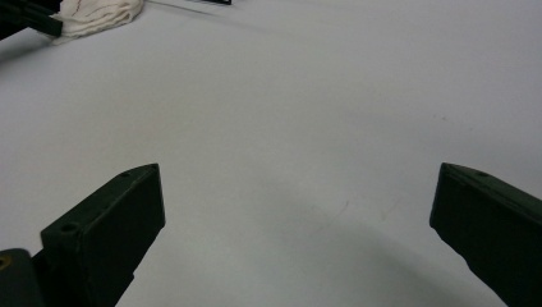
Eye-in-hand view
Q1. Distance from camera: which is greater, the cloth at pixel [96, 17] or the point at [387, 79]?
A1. the cloth at pixel [96, 17]

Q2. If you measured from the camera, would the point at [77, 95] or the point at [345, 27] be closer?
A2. the point at [345, 27]

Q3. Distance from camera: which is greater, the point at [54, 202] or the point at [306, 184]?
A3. the point at [54, 202]

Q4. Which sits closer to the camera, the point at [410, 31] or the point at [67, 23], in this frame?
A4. the point at [410, 31]

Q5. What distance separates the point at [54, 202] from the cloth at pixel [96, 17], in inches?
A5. approx. 12.1 inches

